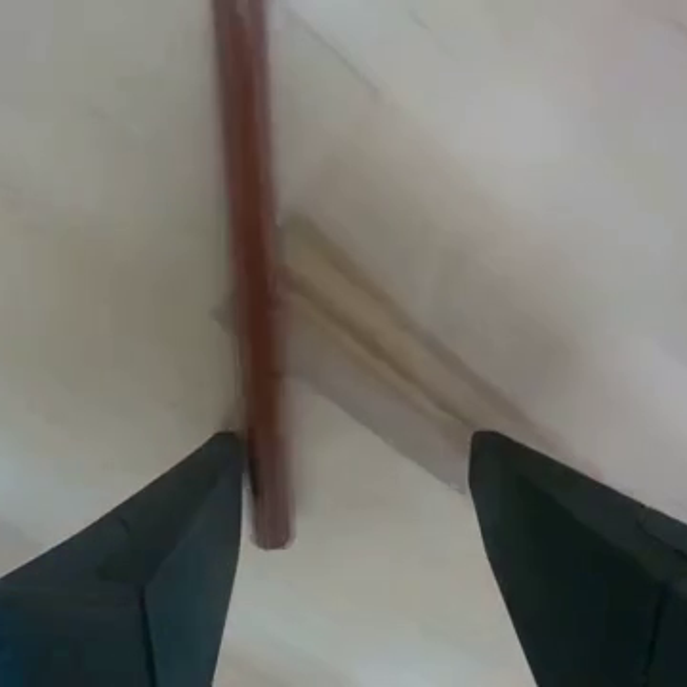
1. How big is the sideways gap from the hand to the reddish pencil at (245, 250), and which way?
left by 1.8 cm
2. Looking through the wrist camera, do I go up or down to face the reddish pencil at (245, 250) head-on?
up
